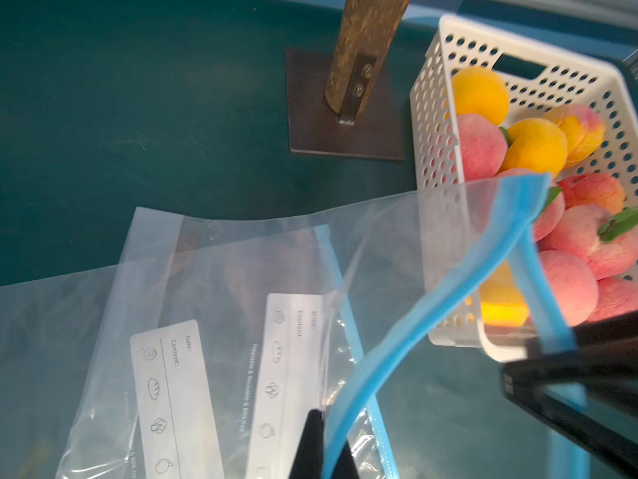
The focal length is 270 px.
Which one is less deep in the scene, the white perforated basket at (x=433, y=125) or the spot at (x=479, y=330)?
spot at (x=479, y=330)
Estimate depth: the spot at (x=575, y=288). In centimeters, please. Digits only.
23.8
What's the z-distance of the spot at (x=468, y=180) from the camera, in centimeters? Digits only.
27.4
